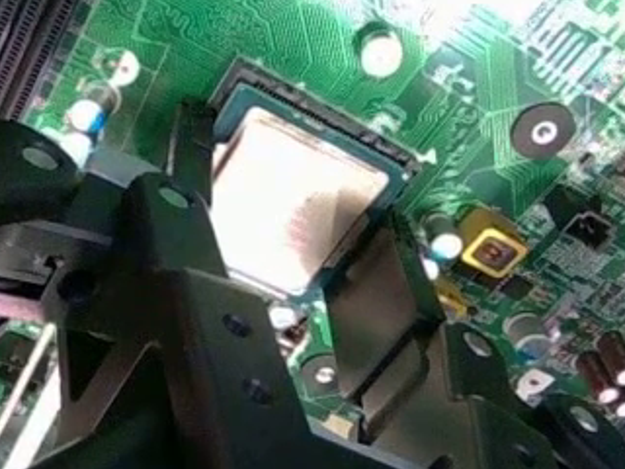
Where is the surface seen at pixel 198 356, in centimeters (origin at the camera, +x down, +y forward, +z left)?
(1.3, 8.0, 1.2)

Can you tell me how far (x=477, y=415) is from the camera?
10.2 cm

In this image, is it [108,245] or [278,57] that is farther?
[278,57]

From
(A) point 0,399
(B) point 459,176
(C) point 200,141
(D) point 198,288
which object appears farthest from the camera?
(A) point 0,399

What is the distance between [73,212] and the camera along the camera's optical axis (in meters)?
0.11

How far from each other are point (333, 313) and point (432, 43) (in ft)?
0.18

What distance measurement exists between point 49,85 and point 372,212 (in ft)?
0.22

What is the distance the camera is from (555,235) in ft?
0.56

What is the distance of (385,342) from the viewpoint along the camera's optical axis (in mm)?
132

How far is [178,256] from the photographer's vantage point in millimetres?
98

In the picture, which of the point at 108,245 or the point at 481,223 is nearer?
the point at 108,245

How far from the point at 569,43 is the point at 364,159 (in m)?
0.04

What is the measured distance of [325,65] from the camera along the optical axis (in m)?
0.14

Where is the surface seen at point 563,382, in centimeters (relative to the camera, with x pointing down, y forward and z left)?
(3.6, 19.6, -6.1)

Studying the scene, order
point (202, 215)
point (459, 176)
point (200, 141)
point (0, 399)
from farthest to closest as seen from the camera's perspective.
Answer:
point (0, 399) → point (459, 176) → point (200, 141) → point (202, 215)

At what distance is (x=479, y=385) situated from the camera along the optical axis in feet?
0.38

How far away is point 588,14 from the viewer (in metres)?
0.14

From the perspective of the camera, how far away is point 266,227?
0.15m

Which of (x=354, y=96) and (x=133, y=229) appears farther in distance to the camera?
(x=354, y=96)

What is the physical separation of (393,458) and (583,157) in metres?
0.09

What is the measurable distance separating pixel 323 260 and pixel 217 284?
69mm

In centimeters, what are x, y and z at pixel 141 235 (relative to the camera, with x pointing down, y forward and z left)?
(0.0, 10.1, 2.3)
